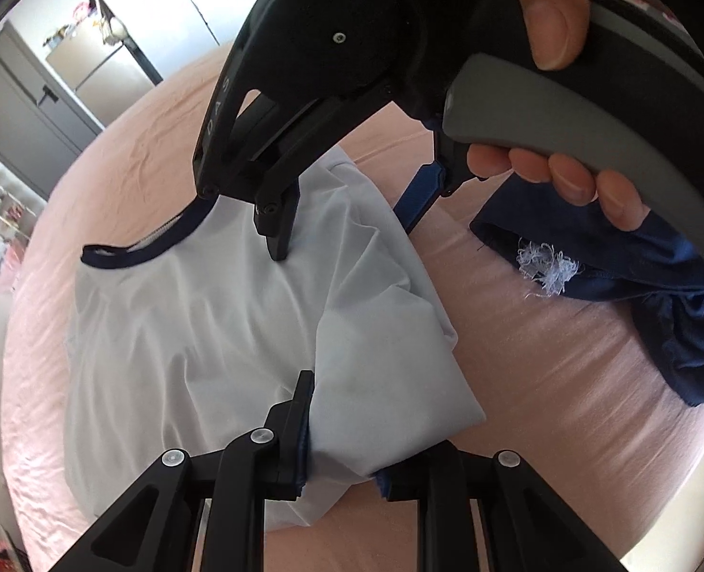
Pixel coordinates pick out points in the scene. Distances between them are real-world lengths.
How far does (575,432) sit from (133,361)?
11.52 inches

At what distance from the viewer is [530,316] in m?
0.137

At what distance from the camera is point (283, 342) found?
0.494 ft

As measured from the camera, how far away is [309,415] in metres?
0.084

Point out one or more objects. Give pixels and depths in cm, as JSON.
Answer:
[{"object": "white T-shirt", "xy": [229, 340], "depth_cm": 15.9}]

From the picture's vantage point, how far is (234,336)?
0.521 feet

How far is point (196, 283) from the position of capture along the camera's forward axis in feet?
0.618

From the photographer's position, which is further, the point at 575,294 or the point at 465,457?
the point at 575,294

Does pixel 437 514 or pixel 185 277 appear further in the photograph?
pixel 185 277

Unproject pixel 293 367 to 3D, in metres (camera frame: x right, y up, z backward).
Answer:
(-0.030, -0.042, -0.144)

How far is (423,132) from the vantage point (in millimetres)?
211

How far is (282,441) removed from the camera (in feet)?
0.238

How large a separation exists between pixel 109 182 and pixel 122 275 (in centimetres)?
32.3

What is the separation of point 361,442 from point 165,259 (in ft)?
0.744

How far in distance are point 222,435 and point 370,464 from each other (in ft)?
0.340

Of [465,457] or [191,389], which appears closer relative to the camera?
[465,457]

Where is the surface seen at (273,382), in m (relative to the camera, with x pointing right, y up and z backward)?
(-0.041, -0.050, -0.142)

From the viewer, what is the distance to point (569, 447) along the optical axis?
0.330 ft
